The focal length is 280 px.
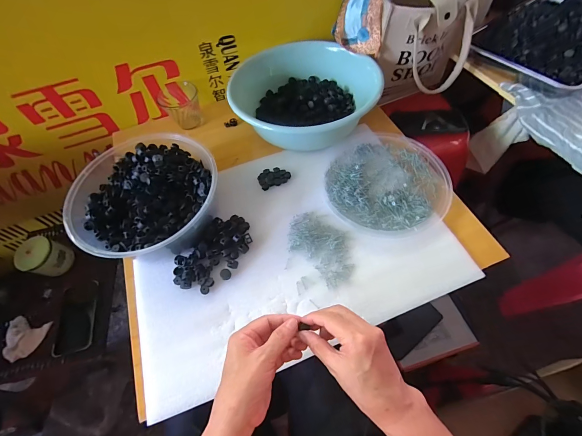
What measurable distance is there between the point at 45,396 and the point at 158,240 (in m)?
0.988

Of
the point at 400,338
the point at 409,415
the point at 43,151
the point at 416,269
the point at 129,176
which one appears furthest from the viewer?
the point at 400,338

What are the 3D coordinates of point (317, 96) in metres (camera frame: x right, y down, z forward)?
(0.061, -0.279, 0.636)

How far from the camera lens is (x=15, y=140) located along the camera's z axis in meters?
0.647

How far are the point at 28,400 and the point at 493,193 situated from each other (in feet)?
5.389

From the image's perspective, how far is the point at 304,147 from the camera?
0.582 m

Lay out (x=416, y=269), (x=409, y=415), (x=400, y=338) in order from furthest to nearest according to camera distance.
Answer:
1. (x=400, y=338)
2. (x=416, y=269)
3. (x=409, y=415)

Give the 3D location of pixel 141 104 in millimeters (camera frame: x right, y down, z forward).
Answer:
(-359, -272, 664)

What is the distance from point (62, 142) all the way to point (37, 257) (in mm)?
295

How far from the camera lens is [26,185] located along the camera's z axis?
0.758 m

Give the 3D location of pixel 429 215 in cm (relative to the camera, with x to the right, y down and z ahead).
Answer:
(24.6, -0.5, 49.1)

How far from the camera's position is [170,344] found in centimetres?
42.4

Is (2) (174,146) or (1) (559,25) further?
(1) (559,25)

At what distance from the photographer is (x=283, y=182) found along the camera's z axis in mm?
558

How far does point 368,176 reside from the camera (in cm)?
54.8

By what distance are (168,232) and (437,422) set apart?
439 mm

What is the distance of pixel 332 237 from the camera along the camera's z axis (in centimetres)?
48.8

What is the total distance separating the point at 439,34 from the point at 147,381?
826 mm

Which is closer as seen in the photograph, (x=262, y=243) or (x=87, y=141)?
(x=262, y=243)

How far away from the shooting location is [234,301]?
452 mm

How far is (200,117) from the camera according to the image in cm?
68.4

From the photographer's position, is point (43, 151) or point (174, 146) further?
point (43, 151)

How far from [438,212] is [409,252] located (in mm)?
105
